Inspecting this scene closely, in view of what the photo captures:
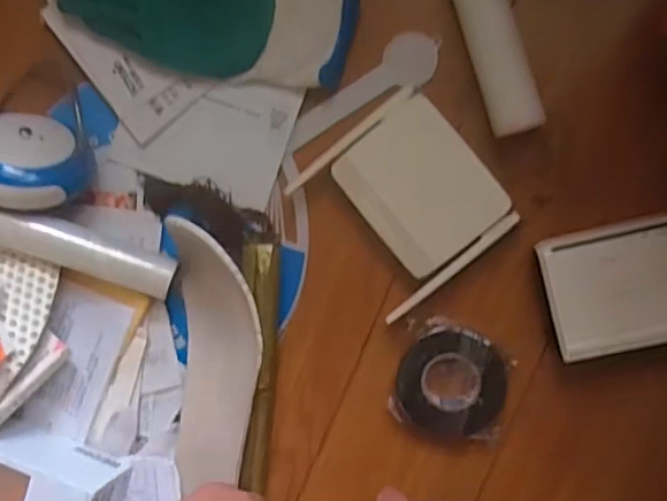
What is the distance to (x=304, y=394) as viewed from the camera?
53.6 centimetres

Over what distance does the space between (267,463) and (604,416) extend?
0.27 meters

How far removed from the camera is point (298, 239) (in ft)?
1.73

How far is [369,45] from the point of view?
514 millimetres

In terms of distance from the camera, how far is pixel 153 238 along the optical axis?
1.755 feet

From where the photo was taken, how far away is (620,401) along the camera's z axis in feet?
1.61

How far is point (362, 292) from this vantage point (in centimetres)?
52.2

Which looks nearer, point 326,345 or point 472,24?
point 472,24

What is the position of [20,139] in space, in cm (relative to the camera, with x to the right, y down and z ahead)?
(-23.6, -8.3, 48.9)

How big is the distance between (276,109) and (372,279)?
6.12 inches

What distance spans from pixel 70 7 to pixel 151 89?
0.307 ft

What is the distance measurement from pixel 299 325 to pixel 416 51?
0.24 meters

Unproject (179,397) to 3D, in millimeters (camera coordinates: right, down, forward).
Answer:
(-127, 122, 539)

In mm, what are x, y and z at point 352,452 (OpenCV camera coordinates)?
(15, 164, 526)

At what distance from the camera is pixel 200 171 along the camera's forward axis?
524 mm

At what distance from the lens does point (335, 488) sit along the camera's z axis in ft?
1.73

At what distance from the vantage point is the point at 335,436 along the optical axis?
53.0 cm

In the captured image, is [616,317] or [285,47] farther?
[285,47]

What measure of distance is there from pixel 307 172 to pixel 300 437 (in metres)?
0.22

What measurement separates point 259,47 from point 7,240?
243mm
